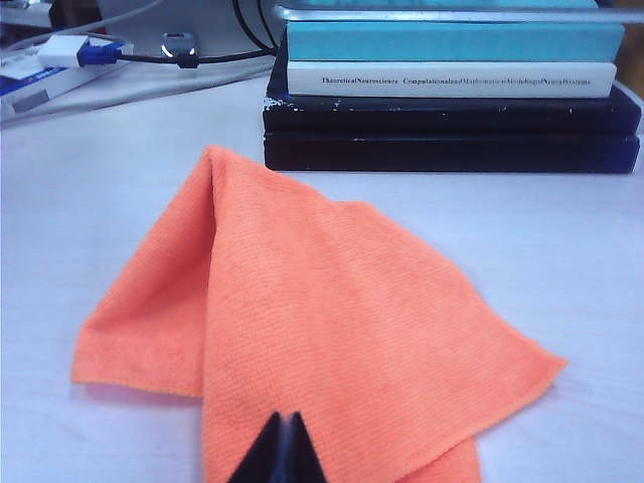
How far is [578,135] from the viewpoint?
0.352 metres

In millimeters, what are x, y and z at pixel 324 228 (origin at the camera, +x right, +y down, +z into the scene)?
(-2, -6, 240)

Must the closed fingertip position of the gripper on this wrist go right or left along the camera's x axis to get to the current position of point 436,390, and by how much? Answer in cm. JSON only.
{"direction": "right", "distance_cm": 5.8}

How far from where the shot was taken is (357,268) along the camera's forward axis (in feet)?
0.785

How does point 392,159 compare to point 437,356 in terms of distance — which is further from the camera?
point 392,159

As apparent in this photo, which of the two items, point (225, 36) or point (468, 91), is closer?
point (468, 91)

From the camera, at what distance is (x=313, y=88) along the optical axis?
1.187 ft

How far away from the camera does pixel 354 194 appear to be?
0.344 m

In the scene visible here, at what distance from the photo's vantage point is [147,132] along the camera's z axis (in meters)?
0.425

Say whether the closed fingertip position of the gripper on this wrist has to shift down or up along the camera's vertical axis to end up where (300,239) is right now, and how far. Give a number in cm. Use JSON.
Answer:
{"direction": "up", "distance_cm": 3.7}

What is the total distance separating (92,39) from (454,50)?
0.421 m

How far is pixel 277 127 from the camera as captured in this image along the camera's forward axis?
359 millimetres

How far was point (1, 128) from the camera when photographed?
1.415 feet

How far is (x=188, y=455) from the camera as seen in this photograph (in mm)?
196

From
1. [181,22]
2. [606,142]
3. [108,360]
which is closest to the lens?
[108,360]

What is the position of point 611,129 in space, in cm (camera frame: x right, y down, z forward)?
(21.6, -8.5, 35.1)

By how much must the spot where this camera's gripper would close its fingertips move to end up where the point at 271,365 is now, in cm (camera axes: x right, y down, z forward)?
(-1.3, 1.1, 7.9)

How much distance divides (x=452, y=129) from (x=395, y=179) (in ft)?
0.191

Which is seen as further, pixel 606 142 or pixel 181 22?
pixel 181 22

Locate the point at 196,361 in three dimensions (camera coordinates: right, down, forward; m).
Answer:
(-0.064, 0.059, 0.224)

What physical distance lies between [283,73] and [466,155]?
0.170 meters

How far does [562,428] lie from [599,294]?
0.096 m

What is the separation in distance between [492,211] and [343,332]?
174mm

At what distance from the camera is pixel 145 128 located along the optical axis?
430 millimetres

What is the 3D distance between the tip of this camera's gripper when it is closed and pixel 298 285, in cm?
10.4

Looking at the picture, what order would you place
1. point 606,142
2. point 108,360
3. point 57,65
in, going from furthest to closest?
point 57,65, point 606,142, point 108,360
